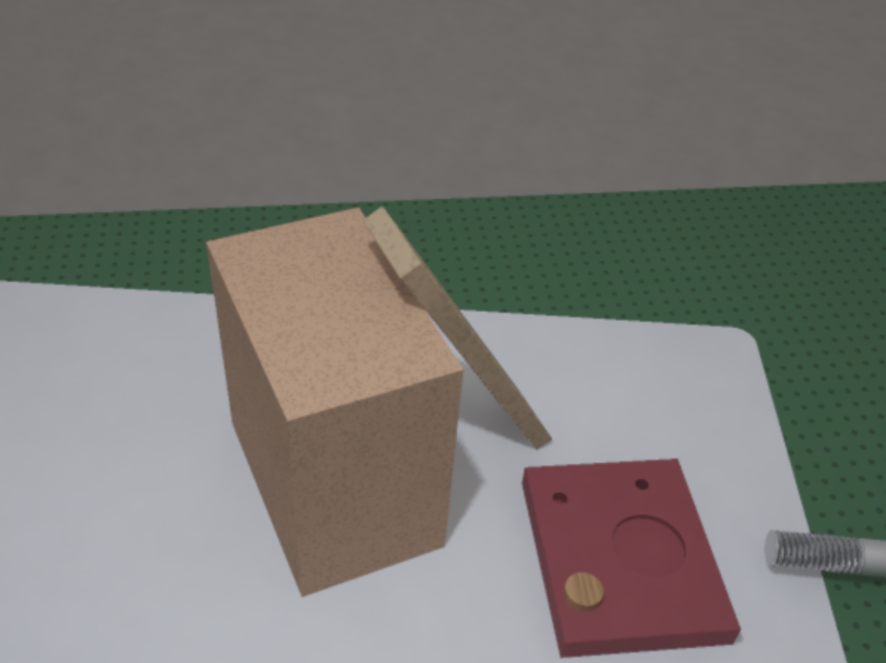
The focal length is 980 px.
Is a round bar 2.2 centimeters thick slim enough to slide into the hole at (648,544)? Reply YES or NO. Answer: YES
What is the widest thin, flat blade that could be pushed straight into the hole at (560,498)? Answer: approx. 0.8 centimeters
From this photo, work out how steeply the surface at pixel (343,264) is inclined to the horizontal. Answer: approx. 0°
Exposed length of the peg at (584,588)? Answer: approx. 0.6 centimeters
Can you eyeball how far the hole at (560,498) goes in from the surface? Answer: approx. 0.7 centimeters
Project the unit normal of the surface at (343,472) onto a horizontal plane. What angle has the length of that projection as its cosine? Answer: approx. 0°
